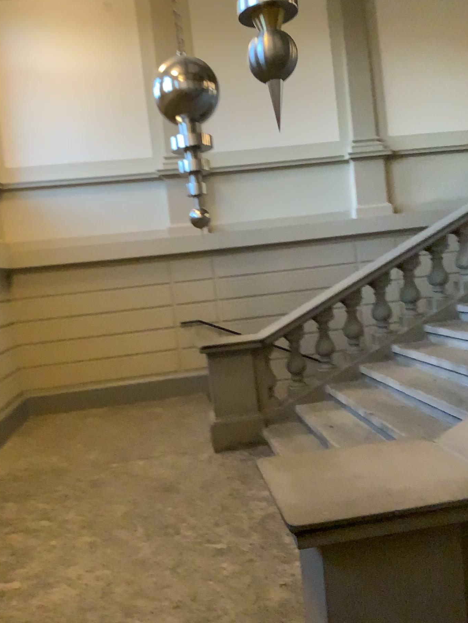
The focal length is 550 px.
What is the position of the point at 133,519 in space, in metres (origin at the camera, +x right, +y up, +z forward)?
(-0.68, -1.40, 3.69)

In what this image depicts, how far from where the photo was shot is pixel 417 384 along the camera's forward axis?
429 centimetres

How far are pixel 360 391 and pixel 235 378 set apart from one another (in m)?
1.12

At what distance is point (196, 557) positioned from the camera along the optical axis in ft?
10.1

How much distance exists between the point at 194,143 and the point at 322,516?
3.90 m

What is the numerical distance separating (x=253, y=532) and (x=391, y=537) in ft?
6.50

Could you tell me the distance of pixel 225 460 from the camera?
462 cm

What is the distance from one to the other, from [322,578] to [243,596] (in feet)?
4.54

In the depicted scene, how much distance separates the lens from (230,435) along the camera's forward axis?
191 inches

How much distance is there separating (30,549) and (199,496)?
1156 mm

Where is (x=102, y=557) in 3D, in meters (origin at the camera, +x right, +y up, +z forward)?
(-0.77, -1.44, 3.21)

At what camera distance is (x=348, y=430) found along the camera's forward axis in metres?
4.16

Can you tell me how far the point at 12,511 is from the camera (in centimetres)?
400

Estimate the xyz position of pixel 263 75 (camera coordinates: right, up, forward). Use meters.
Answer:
(0.09, 0.70, 1.59)

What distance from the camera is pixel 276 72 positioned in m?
1.58

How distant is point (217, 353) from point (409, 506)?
3564mm

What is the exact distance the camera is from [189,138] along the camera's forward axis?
4674mm

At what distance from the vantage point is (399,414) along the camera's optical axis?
12.9 ft
